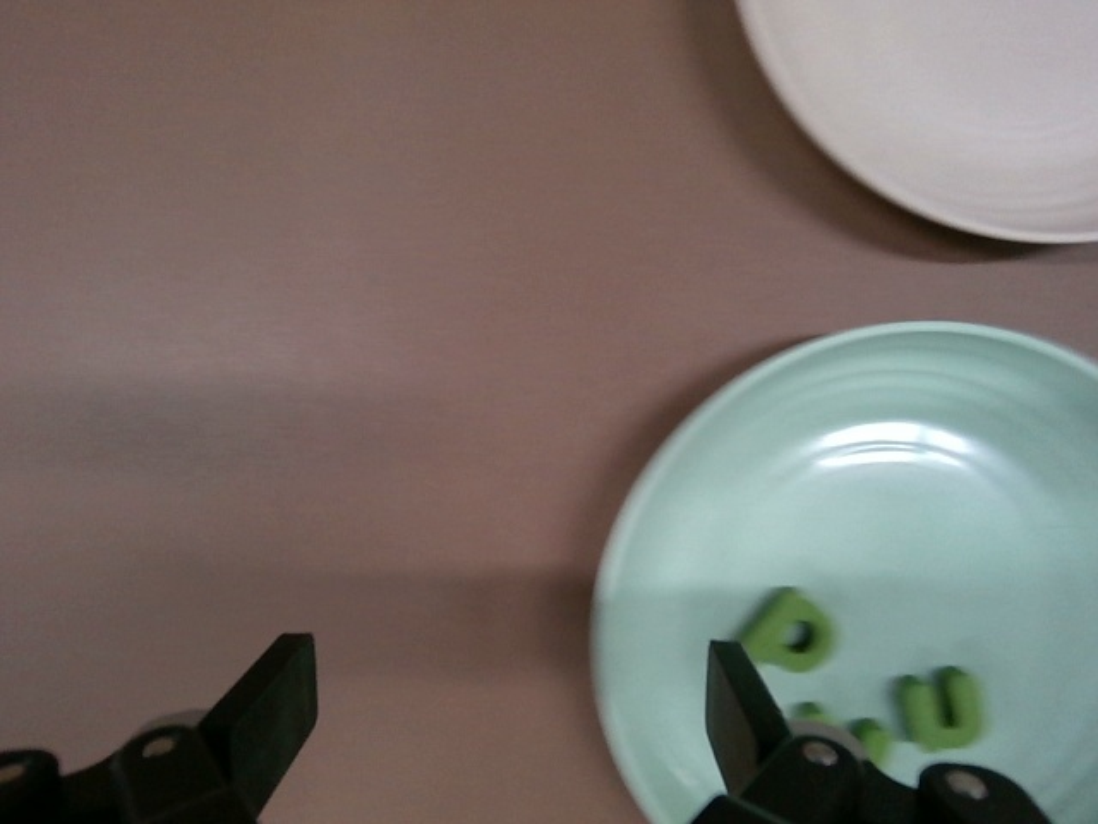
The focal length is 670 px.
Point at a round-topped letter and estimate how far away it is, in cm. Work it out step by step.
Pixel: (788, 632)
Opposite edges: (760, 611), (821, 663)
Span in the image = sqrt((821 - 760)^2 + (663 - 611)^2) = 80 px
True span: about 2.6 cm
Distance = focal length * true span / span in the image = 670 * 2.6 / 80 = 21.8 cm
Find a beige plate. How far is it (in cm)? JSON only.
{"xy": [961, 103], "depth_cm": 21.7}
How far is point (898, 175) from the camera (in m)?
0.21
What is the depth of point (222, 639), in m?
0.24
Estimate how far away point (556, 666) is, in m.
0.23
